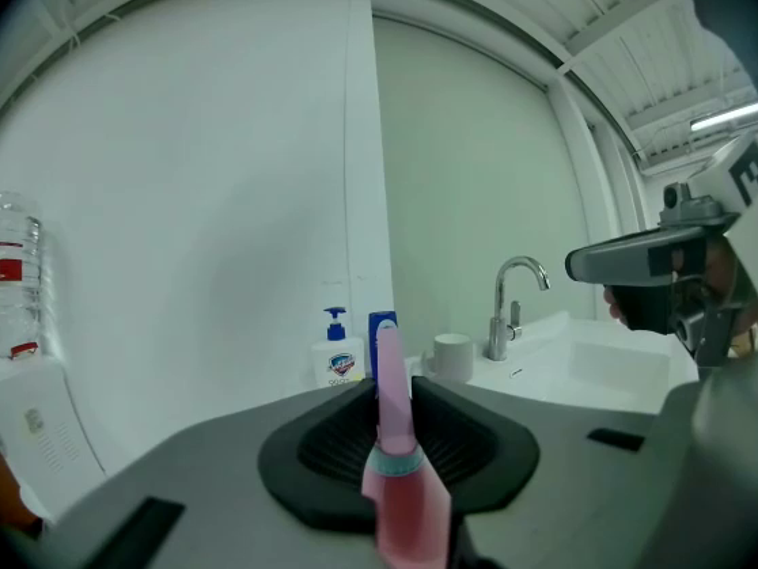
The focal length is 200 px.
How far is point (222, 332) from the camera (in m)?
0.34
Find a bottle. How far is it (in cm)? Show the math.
Pixel: (338, 357)
Edges: (313, 348), (363, 344)
Size in pixels = √((363 - 313)² + (348 - 344)²) = 50 px
True size ≈ 8.4 cm
Distance from the camera = focal length × true size / size in pixels = 200 × 8.4 / 50 = 33.6 cm
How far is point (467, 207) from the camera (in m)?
0.74
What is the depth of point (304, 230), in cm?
40.7
